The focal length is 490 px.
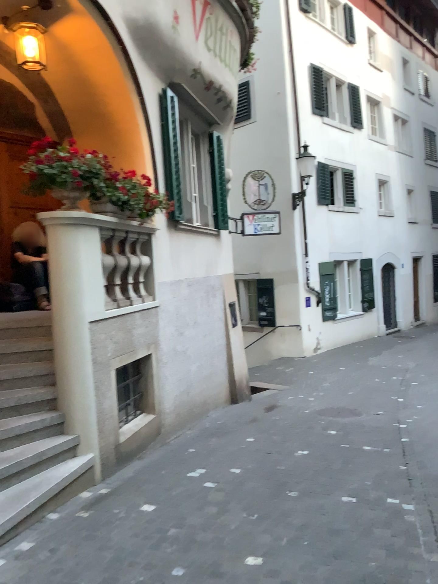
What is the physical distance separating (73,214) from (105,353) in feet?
4.12

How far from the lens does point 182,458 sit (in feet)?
15.3

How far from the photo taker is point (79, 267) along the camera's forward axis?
4.03 meters

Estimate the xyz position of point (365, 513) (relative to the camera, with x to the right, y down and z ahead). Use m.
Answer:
(1.04, 1.61, 3.45)

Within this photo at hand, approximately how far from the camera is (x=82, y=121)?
4.14 m

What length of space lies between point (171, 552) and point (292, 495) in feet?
4.01

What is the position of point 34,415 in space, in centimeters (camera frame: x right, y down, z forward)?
(-147, 104, 391)

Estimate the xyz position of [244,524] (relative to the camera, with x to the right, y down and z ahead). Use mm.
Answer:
(174, 1593, 3246)

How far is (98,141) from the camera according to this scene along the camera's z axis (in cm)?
411

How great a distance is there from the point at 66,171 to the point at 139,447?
2709mm

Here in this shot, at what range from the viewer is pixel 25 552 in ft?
9.46

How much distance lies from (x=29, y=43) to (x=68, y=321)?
238 cm

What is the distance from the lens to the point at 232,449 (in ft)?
16.2

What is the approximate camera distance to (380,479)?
4109 mm

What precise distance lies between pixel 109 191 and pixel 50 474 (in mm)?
2392

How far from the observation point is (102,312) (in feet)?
14.2

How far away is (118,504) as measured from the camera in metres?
3.55

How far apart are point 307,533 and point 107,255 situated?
118 inches
